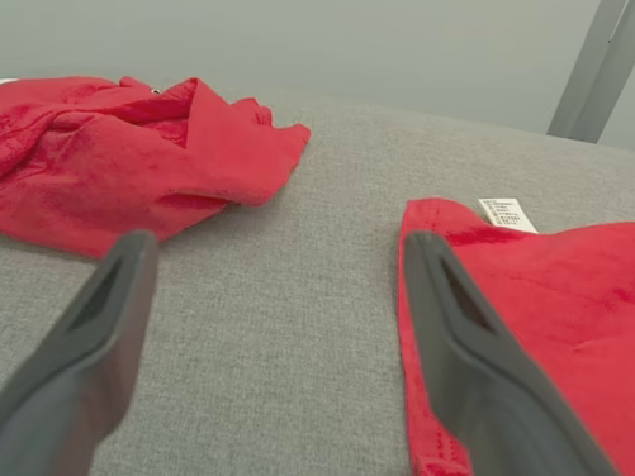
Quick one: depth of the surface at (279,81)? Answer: Around 834 millimetres
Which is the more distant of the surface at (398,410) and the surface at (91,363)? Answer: The surface at (398,410)
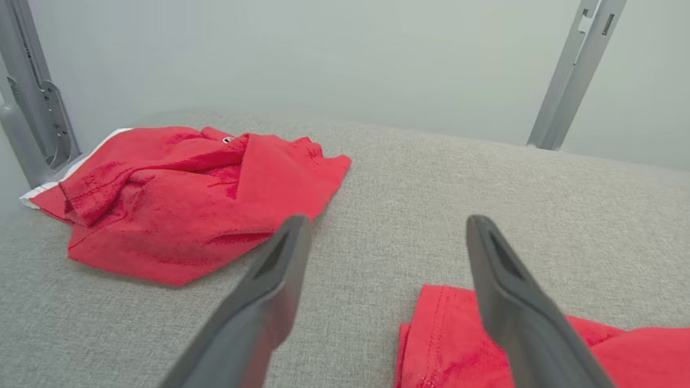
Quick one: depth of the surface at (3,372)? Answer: Around 209 millimetres
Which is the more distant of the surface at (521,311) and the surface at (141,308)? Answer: The surface at (141,308)
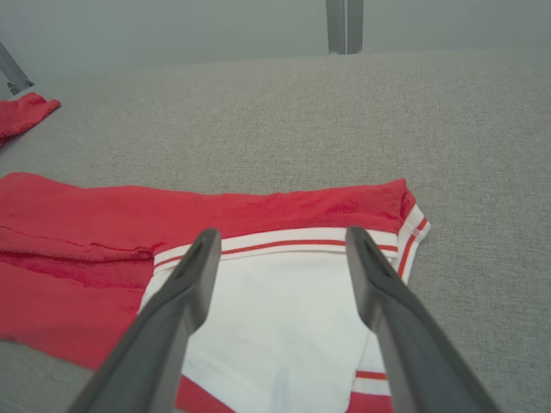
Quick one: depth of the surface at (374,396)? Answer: Around 164 millimetres
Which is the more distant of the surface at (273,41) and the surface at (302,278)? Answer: The surface at (273,41)
